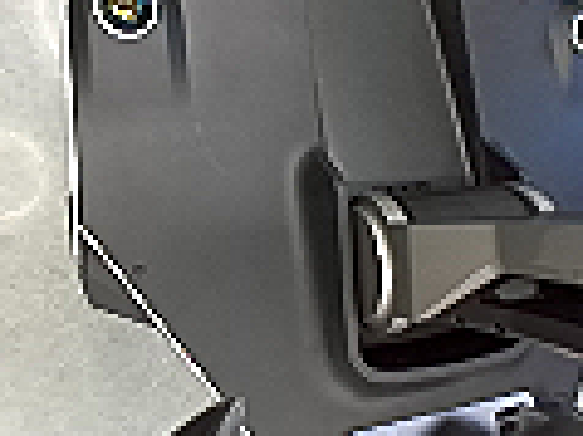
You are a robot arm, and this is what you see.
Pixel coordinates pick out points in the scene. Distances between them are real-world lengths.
Tell me how far it is between the spot at pixel (x=173, y=75) and the spot at pixel (x=41, y=193).
around 364 millimetres
The spot at pixel (x=129, y=178) or the spot at pixel (x=41, y=193), farther from camera?
the spot at pixel (x=41, y=193)
Pick the farther one: the spot at pixel (x=384, y=276) or the spot at pixel (x=526, y=193).
the spot at pixel (x=526, y=193)
Estimate the distance from the camera to the spot at pixel (x=173, y=286).
around 387 millimetres
At what distance from the camera does the spot at pixel (x=129, y=139) appear?
around 398 millimetres
If I'm looking through this camera, how far away is the spot at pixel (x=173, y=75)?
around 413 millimetres
distance from the spot at pixel (x=129, y=139) to the spot at pixel (x=526, y=193)?
around 361 millimetres
